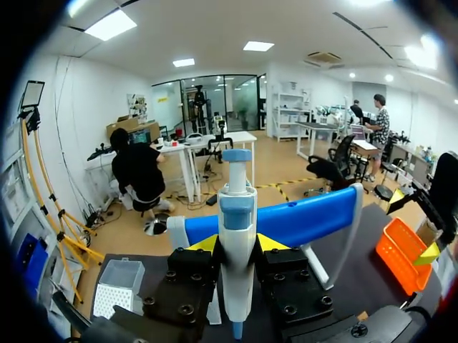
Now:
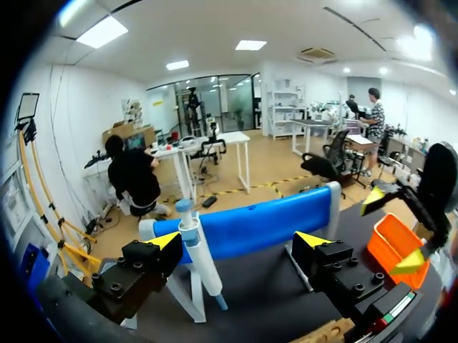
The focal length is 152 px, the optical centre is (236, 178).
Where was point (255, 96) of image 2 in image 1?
[260, 97]
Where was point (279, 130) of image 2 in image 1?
[283, 132]
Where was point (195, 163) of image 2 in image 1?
[200, 160]
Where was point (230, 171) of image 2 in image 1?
hidden
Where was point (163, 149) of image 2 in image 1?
[169, 145]
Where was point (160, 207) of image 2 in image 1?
[163, 203]
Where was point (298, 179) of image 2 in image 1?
[302, 181]
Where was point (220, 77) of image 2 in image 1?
[225, 77]
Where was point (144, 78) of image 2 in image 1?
[151, 73]
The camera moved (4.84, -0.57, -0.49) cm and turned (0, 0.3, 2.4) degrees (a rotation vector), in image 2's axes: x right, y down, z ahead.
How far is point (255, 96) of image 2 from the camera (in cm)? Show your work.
In image 1: (260, 97)
Lens distortion: too large to triangulate
Depth by eye ≈ 497.3 cm
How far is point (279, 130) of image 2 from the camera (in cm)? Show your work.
In image 1: (283, 132)
Lens distortion: small
Without the rotation = (283, 132) rotated by (0, -0.3, -2.4) degrees = (280, 130)
Parallax in x = 280 - 279 = 1 px, too small to triangulate
Depth by eye ≈ 420.6 cm
